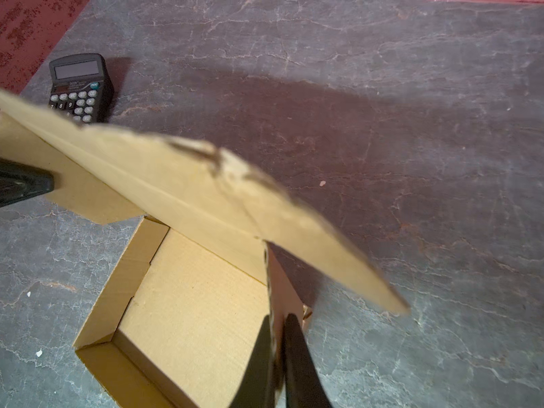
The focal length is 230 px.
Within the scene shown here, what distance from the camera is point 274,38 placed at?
35.1 cm

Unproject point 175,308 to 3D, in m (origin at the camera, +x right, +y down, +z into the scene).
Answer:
(-0.108, 0.109, 0.261)

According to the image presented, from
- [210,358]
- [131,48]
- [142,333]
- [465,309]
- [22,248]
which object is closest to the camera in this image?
[465,309]

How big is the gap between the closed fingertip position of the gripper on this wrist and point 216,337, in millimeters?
176

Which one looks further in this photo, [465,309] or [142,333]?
[142,333]

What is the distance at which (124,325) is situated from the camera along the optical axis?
272 millimetres

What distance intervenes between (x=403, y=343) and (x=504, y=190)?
0.553ft

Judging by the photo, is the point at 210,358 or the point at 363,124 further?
the point at 363,124

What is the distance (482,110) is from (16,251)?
2.130 feet

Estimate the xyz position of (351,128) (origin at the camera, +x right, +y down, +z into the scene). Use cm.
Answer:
(9.7, -8.6, 27.6)

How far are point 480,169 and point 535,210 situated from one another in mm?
54

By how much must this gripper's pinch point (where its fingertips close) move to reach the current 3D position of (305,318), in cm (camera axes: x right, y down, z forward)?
(3.1, 5.5, 12.8)

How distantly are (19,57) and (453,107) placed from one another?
2.743 ft

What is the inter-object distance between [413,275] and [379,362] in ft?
0.261

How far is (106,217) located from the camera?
0.230m

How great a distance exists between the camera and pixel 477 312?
0.647 feet

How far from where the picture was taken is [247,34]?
1.212ft

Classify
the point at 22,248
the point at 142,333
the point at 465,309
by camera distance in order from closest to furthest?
the point at 465,309 → the point at 142,333 → the point at 22,248

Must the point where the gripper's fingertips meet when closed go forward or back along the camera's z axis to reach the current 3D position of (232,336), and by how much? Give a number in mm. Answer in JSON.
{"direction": "forward", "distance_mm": 141}

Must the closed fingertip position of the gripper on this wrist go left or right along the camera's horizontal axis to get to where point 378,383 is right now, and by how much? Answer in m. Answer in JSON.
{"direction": "right", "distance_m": 0.092}

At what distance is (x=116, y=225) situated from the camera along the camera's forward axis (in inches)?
12.73

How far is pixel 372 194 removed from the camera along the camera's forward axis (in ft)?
0.812

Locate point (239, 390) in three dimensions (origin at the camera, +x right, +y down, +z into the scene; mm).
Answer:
(-9, 46, 62)

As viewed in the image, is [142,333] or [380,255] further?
[142,333]

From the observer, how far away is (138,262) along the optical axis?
273 millimetres

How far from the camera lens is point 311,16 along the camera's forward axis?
1.131ft

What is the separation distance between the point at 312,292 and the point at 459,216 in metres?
0.161
